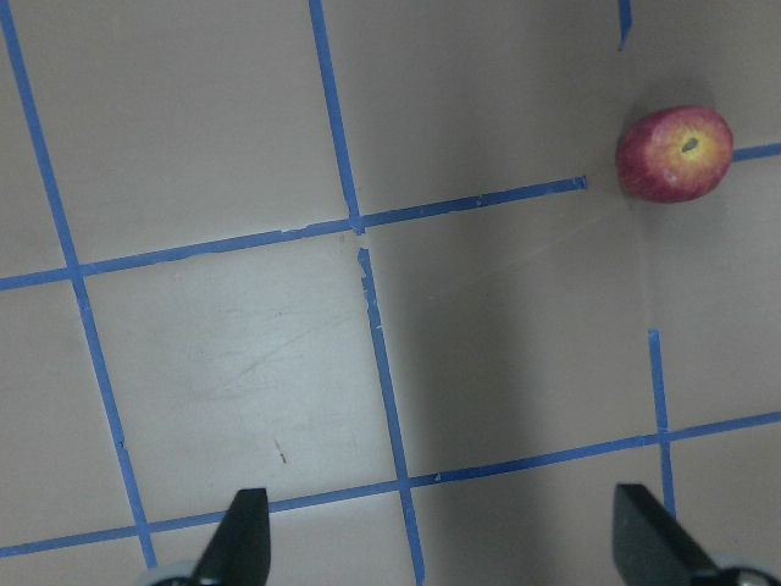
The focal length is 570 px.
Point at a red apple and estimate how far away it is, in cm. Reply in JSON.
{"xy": [674, 158], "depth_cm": 41.0}
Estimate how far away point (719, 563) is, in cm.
54.0
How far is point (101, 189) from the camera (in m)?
0.461
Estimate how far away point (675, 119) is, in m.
0.411
